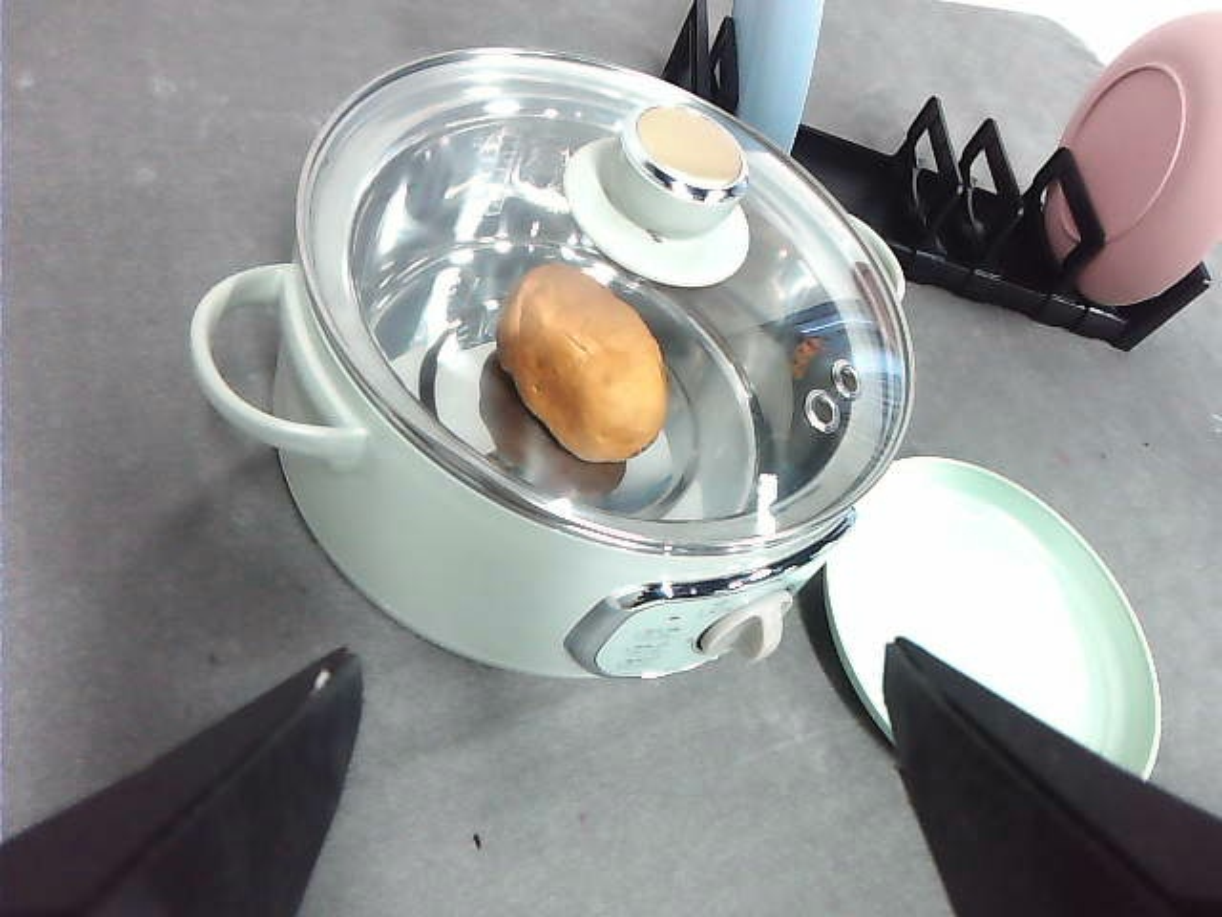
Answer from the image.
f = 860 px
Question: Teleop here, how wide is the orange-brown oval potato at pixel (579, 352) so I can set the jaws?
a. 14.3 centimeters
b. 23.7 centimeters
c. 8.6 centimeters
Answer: c

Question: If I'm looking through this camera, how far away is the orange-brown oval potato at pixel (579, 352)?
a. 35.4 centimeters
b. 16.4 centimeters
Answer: a

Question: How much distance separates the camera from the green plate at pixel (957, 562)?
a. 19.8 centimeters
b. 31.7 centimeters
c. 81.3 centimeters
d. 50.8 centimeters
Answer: d

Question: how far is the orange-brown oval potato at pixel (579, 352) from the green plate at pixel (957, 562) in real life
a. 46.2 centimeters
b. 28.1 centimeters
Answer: b

